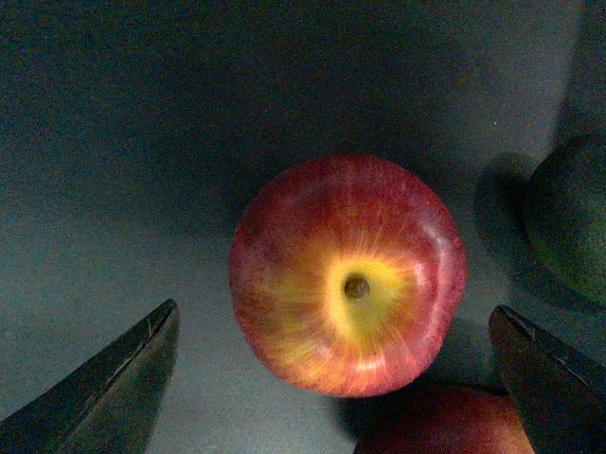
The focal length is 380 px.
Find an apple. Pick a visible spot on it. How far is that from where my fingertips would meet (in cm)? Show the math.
Where the fingertips would meet: at (332, 316), depth ≈ 10.0 cm
Apple: at (347, 273), depth ≈ 10.0 cm
Ahead = object depth - fingertip depth = 10.0 - 10.0 = 0.0 cm
Right of the fingertips ≈ 0.4 cm
Down from the fingertips ≈ -1.1 cm
Total distance = sqrt(ahead^2 + right^2 + down^2) = sqrt(0.0^2 + 0.4^2 + (-1.1)^2) = 1.2 cm
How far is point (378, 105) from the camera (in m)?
0.17
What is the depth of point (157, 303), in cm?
15.5
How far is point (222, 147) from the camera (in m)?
0.16
